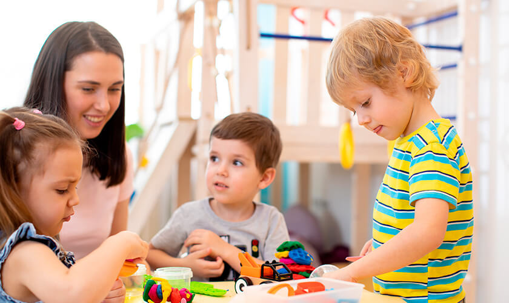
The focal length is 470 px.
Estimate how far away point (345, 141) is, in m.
1.856
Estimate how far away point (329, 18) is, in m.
2.521
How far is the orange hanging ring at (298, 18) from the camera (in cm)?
258.4
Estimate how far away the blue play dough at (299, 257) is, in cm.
88.3
